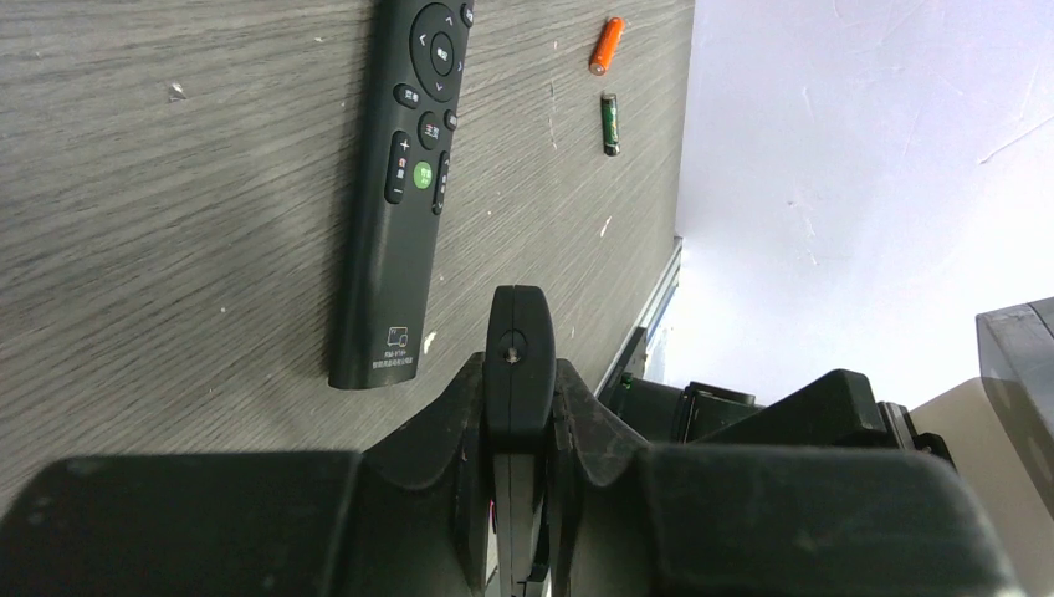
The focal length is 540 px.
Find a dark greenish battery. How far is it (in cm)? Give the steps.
Pixel: (609, 102)
Endpoints: (608, 93), (611, 155)
Size in the image = sqrt((611 - 608)^2 + (155 - 93)^2) = 62 px
Actual size ≈ 4.2 cm
Depth = focal length * actual size / size in the image = 540 * 4.2 / 62 = 36.6 cm
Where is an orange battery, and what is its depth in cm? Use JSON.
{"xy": [613, 31], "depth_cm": 33.7}
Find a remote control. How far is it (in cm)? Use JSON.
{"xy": [419, 44], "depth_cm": 16.5}
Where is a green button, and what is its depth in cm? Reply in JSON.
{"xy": [423, 171], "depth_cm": 17.7}
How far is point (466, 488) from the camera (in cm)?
7.5
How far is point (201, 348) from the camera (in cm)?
13.3
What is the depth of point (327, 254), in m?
0.165
